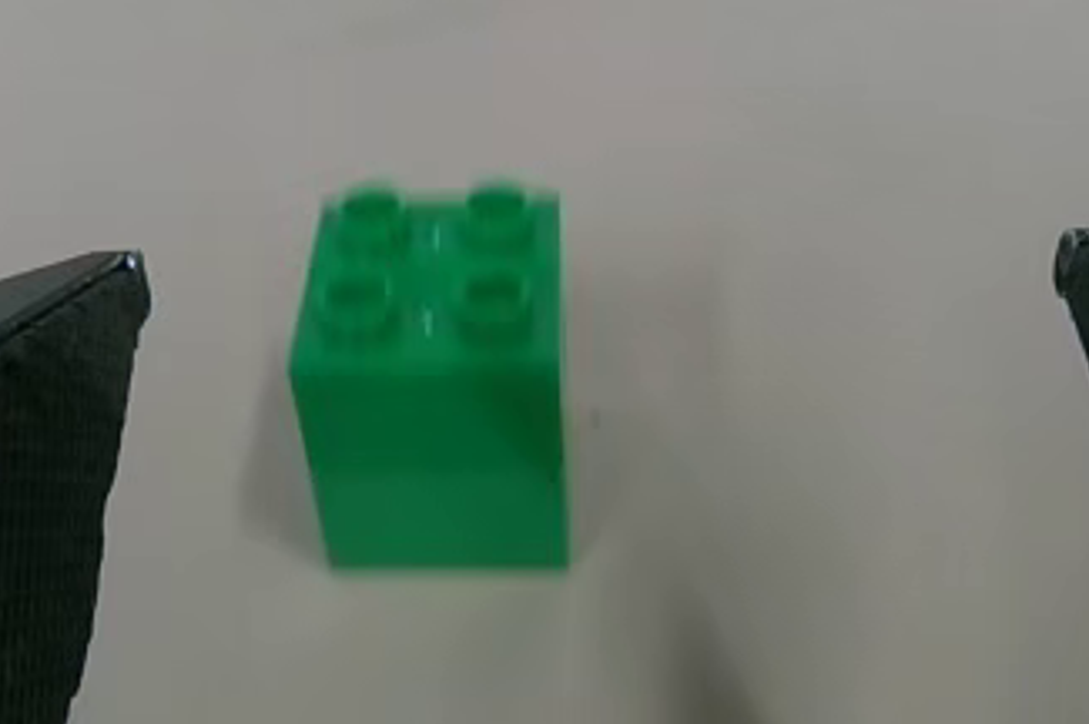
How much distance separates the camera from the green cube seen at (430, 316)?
160 mm
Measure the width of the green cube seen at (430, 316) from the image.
31 mm
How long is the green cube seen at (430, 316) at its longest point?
47 mm
